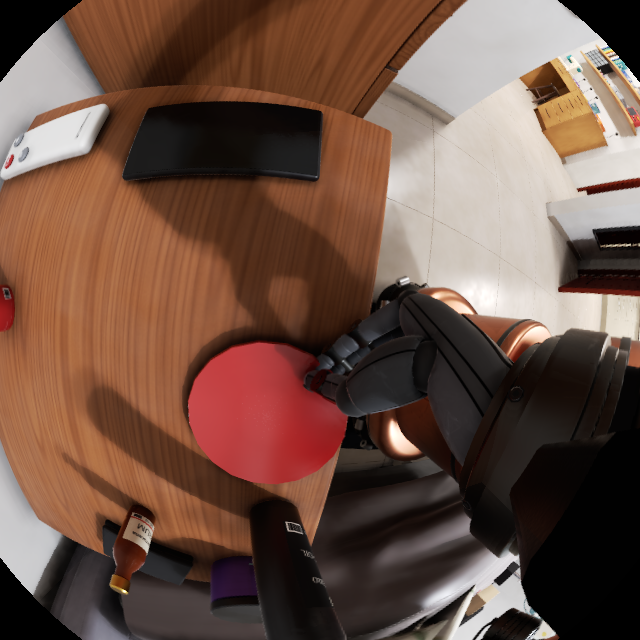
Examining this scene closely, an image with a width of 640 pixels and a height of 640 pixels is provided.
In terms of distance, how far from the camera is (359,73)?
178 mm

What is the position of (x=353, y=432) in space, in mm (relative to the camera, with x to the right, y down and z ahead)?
(121, 405, 794)

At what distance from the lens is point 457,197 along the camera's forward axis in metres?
0.847

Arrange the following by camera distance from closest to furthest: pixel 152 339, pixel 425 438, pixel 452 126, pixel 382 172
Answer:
pixel 152 339, pixel 382 172, pixel 425 438, pixel 452 126

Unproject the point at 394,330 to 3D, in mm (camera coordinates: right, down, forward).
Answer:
(43, 6, 135)

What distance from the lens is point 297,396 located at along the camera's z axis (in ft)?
0.516

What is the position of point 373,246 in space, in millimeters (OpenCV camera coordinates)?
(40, -56, 173)

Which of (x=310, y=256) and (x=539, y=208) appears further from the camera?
(x=539, y=208)

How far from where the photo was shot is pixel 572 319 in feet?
4.705

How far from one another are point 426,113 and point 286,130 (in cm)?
120.5

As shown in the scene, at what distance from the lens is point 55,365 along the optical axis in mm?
108

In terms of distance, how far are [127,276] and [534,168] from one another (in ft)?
7.960

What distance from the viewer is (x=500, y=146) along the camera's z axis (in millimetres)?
951

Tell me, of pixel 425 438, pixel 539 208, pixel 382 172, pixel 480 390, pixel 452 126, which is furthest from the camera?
pixel 539 208

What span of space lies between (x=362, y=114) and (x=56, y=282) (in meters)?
0.414

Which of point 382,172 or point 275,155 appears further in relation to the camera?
point 382,172

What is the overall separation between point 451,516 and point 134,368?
2.172 feet

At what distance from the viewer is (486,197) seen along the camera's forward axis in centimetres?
90.7

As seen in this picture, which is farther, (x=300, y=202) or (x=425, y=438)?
(x=425, y=438)

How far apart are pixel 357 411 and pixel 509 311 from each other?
1359 mm

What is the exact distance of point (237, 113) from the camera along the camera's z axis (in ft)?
0.410

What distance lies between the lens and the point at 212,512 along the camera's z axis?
0.155 meters

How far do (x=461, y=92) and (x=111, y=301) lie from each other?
132.7 cm
